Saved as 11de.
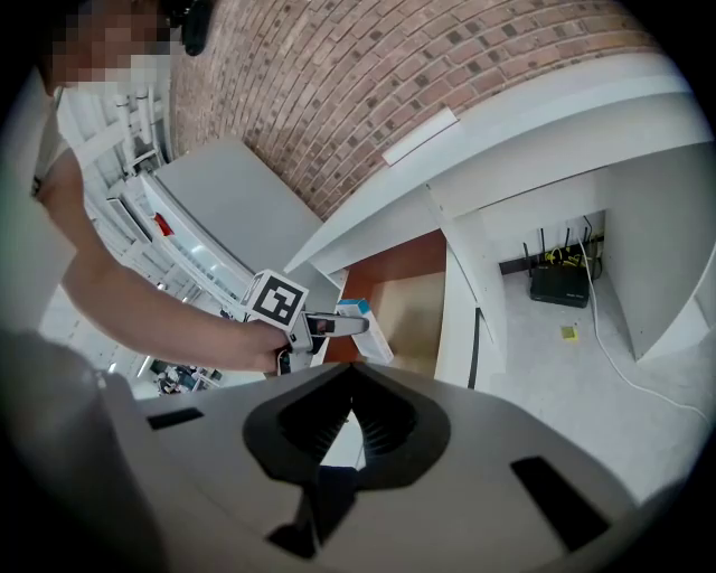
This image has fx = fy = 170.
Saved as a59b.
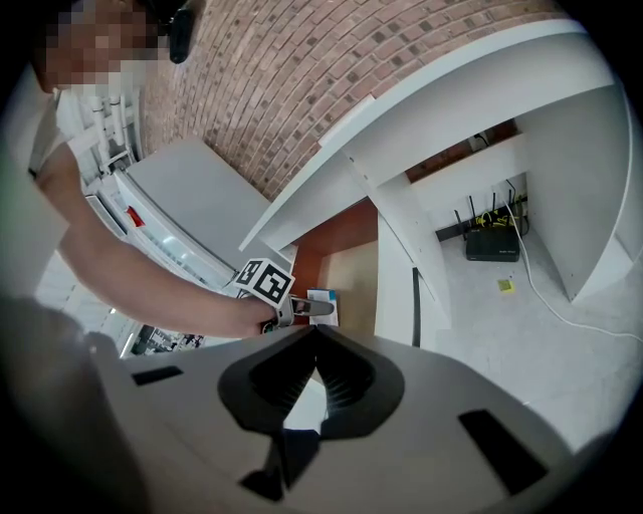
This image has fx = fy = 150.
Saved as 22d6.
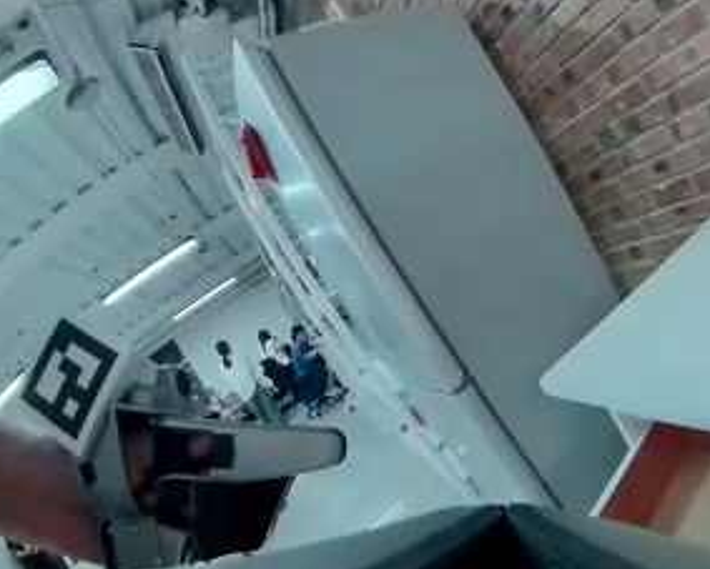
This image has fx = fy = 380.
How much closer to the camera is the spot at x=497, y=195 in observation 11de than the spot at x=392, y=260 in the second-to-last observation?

98 mm.

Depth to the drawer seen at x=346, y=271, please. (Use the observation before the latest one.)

Around 410 mm.

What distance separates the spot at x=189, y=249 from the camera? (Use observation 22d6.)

Around 4342 mm.

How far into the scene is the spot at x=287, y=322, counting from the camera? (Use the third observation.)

Around 5136 mm.

